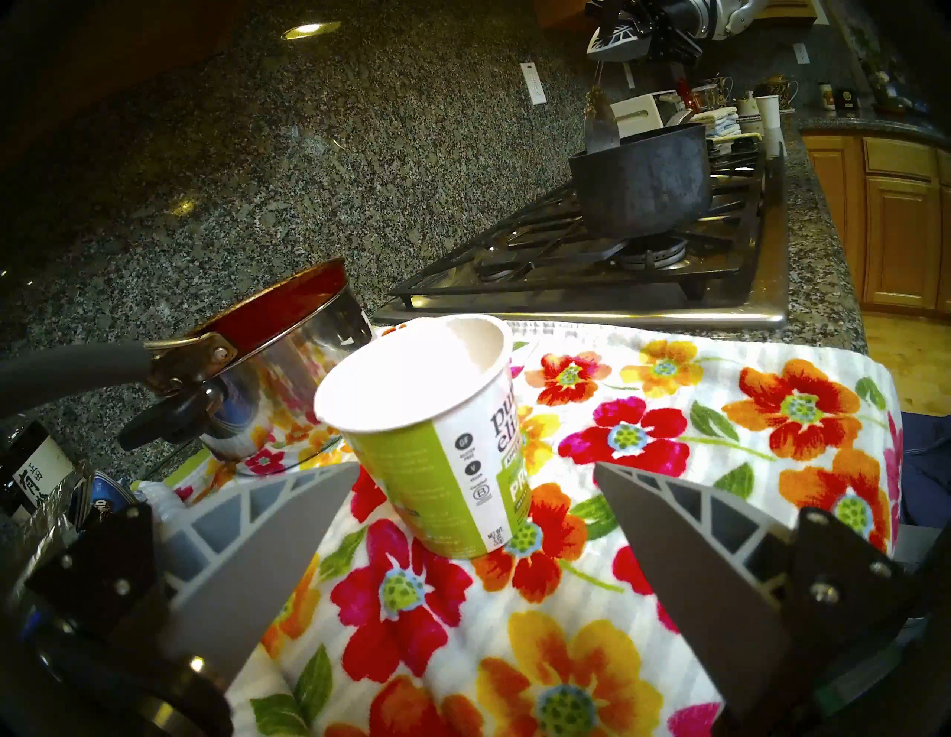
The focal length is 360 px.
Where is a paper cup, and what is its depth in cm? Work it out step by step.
Position in the image: (411, 382)
Opposite edges: (407, 325), (433, 552)
Size in the image = √((433 - 407)² + (552 - 325)²) = 228 px
Real size ≈ 11.3 cm
Distance = focal length × real size / size in the image = 360 × 11.3 / 228 = 17.8 cm
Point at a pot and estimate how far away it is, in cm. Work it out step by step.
Position in the image: (639, 188)
Opposite edges: (578, 201), (709, 168)
Size in the image = √((709 - 578)² + (201 - 168)²) = 135 px
Real size ≈ 13.4 cm
Distance = focal length × real size / size in the image = 360 × 13.4 / 135 = 35.7 cm
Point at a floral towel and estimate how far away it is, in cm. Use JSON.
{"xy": [543, 635], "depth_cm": 12.8}
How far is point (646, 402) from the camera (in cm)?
21.3
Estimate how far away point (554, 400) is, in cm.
24.5
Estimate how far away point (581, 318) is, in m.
0.318
